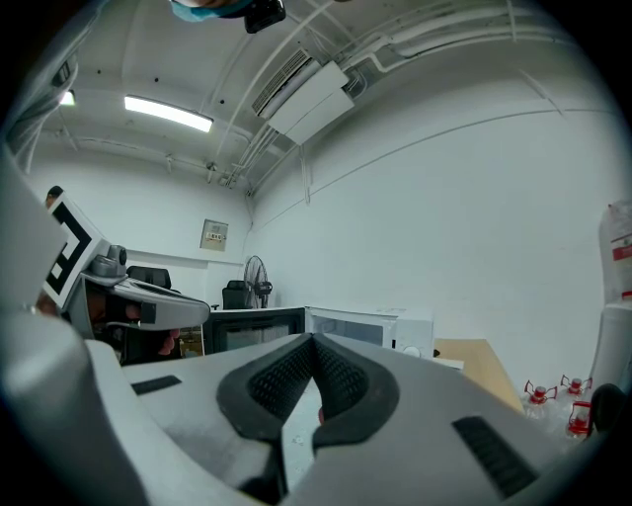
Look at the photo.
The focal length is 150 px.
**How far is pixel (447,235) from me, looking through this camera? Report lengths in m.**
Pixel (447,235) sits about 0.716 m away.

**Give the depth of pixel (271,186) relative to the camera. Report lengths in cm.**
Its depth is about 249.0 cm.

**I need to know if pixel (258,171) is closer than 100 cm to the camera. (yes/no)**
No.

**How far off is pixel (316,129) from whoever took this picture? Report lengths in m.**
Depth: 1.447 m.

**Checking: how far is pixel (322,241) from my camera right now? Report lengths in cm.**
Approximately 144.2 cm.

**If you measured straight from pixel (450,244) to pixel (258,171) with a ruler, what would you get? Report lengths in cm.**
About 300.9 cm, straight-line.

